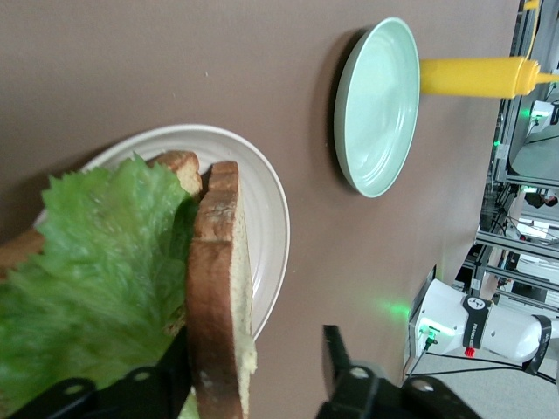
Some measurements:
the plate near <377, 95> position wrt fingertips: Right 0.127 meters, up 0.184 meters, forward 0.267 meters
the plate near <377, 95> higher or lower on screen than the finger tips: Higher
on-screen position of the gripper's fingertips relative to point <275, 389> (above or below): Above
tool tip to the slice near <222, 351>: 0.029 meters
